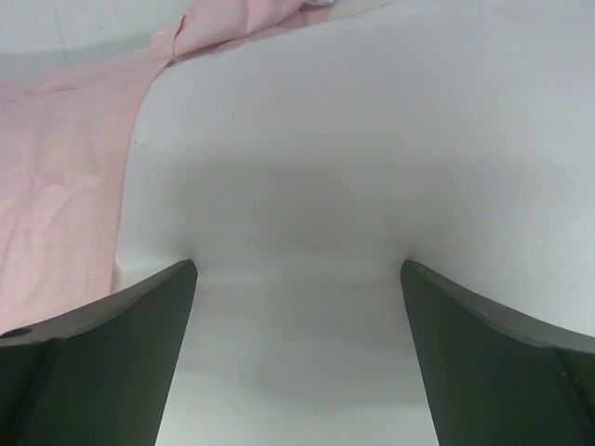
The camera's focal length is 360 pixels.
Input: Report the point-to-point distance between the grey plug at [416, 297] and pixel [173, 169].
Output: I can't find the grey plug in this picture.
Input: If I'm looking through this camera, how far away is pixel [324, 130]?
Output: 155 mm
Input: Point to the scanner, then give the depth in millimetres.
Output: I can't find the scanner in this picture.
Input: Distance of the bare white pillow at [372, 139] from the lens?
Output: 151 mm
